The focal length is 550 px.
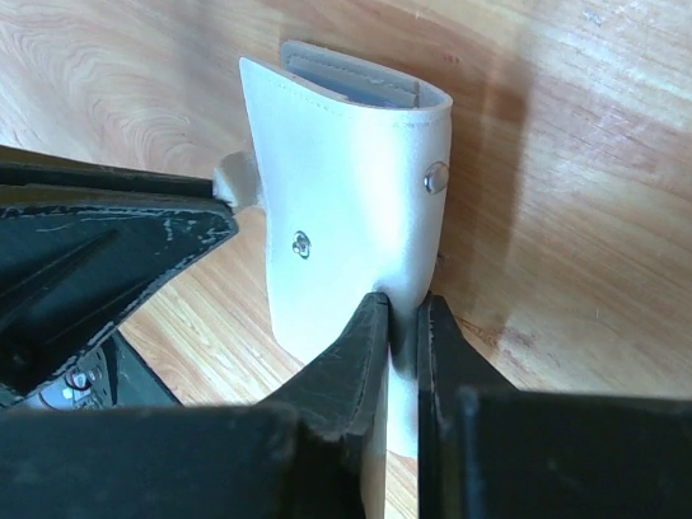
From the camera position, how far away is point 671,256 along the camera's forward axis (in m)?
0.105

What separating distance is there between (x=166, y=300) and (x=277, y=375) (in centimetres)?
9.7

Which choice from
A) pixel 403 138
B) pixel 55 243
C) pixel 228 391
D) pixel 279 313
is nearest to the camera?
pixel 403 138

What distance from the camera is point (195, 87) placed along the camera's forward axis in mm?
213

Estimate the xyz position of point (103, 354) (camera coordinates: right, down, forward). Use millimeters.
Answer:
(-169, 66, 405)

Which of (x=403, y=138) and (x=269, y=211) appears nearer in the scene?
(x=403, y=138)

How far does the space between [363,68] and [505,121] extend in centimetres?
4.0

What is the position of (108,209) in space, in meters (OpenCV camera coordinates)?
(-0.066, -0.014, 0.160)

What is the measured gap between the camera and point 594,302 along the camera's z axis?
0.121 metres

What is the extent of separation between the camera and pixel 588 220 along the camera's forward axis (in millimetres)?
115

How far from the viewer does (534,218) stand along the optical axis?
0.410 feet

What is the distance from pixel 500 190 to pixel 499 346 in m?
0.045

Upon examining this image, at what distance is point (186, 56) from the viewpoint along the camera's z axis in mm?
210

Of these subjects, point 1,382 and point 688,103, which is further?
point 1,382

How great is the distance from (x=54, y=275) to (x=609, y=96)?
5.96 inches

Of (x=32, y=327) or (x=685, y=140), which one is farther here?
(x=32, y=327)

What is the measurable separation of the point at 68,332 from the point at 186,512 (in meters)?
0.162

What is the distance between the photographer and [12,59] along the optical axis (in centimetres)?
35.4

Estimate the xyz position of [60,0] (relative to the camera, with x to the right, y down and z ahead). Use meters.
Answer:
(-0.137, -0.126, 0.273)

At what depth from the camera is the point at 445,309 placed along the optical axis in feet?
0.415

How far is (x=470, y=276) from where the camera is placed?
14.6 cm

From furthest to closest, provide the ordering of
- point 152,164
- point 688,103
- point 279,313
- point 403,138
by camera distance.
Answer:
point 152,164 → point 279,313 → point 403,138 → point 688,103

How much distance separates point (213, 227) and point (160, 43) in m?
0.090
